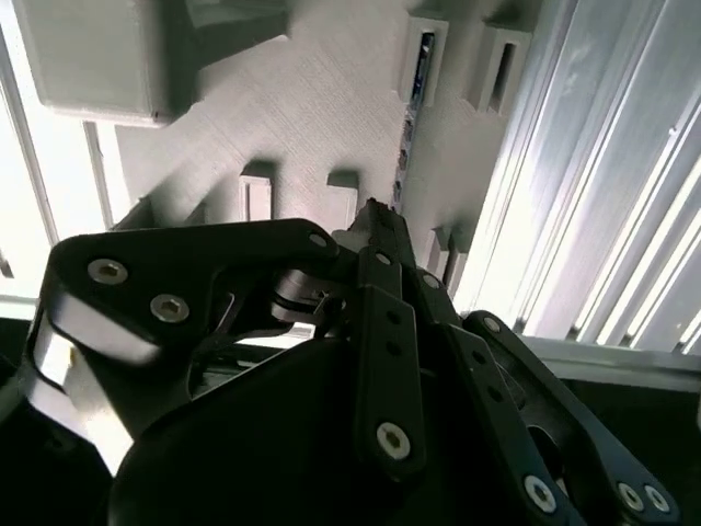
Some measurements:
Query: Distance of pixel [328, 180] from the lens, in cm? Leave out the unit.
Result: 24.0
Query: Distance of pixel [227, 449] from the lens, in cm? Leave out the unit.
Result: 6.1
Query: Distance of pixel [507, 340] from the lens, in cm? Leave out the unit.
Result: 12.1
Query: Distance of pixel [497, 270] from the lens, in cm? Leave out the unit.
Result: 27.8
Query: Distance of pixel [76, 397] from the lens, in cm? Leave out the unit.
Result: 7.6
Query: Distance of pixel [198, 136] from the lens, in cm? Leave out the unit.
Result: 23.2
